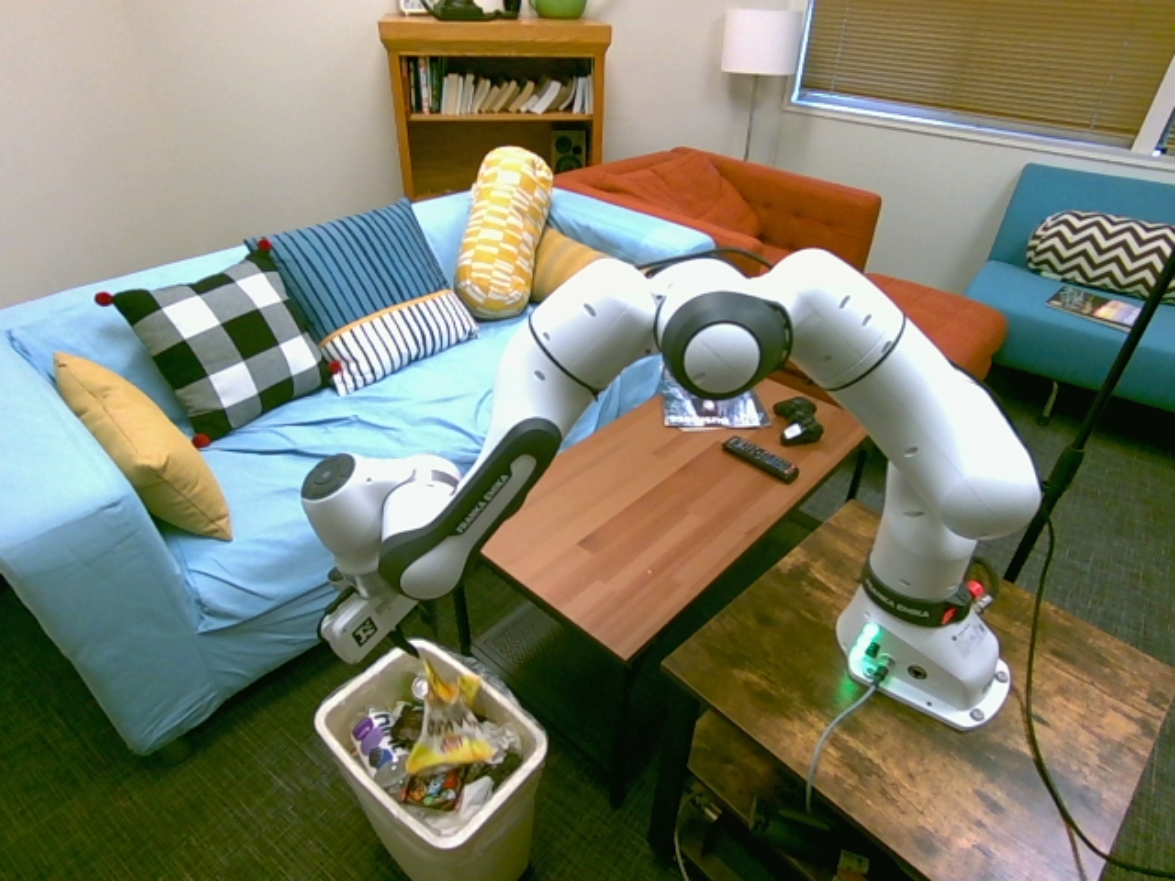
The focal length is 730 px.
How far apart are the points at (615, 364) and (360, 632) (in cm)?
47.4
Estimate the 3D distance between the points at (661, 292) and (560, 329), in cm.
10.7
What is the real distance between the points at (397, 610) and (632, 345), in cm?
48.1
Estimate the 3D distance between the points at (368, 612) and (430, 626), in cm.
13.7
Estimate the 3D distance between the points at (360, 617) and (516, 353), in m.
0.401
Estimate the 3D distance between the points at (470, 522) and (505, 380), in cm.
15.0
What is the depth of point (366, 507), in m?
0.819
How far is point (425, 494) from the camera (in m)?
0.810
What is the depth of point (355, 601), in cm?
90.1
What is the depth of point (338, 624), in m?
0.880
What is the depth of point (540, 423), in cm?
73.0
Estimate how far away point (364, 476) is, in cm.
81.1
